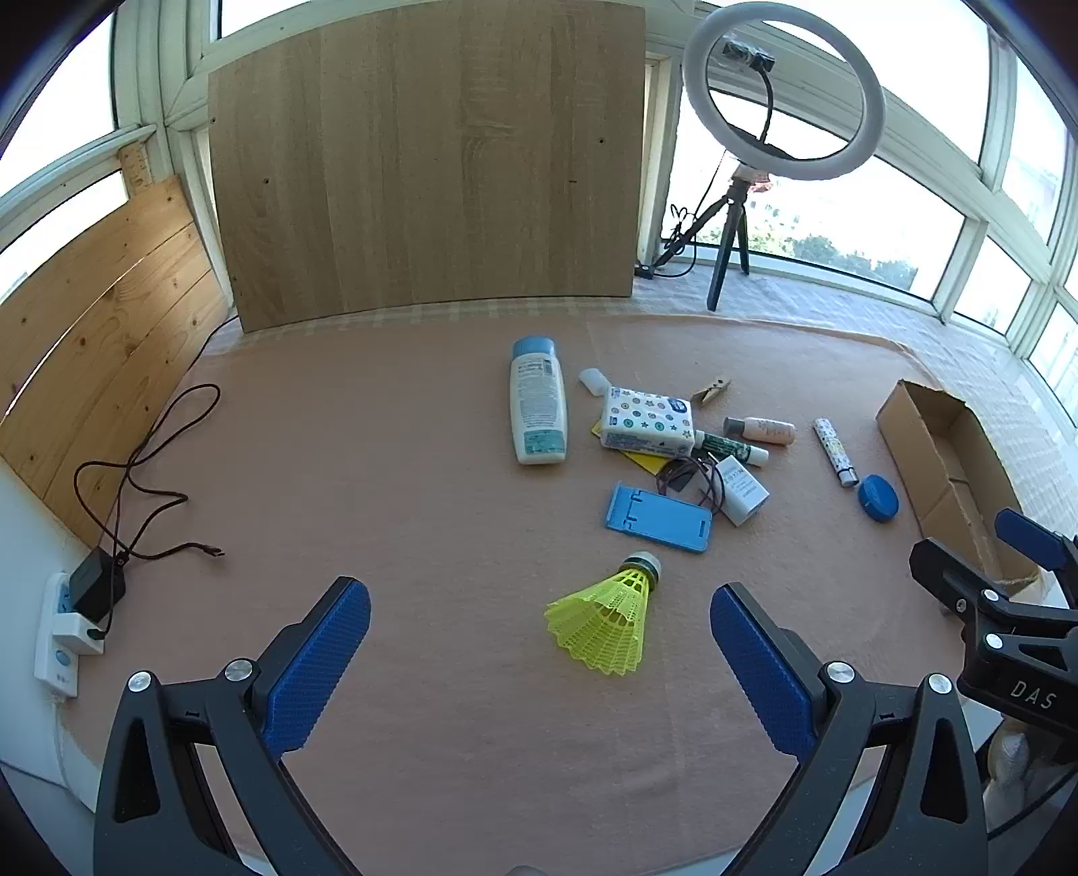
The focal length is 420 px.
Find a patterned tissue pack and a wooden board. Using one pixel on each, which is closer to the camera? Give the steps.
Patterned tissue pack: pixel (647, 420), depth: about 32.3 cm
Wooden board: pixel (430, 155), depth: about 36.9 cm
Compare the depths: 32.3 < 36.9
Answer: patterned tissue pack
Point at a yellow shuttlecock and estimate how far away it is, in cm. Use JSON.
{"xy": [604, 622], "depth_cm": 21.2}
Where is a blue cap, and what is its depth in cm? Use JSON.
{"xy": [878, 498], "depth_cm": 29.7}
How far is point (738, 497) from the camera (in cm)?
28.7
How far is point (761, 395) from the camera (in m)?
0.40
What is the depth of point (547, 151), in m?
0.38
